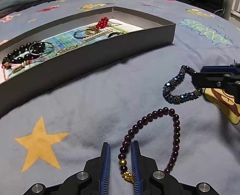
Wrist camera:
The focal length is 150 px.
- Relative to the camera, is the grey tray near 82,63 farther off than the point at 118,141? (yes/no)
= Yes.
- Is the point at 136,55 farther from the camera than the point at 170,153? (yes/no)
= Yes.
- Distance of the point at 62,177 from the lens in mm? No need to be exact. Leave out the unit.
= 95
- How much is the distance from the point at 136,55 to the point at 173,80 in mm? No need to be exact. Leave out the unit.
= 67
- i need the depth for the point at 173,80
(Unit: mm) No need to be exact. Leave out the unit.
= 160
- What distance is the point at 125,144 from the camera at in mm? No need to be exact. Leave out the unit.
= 116
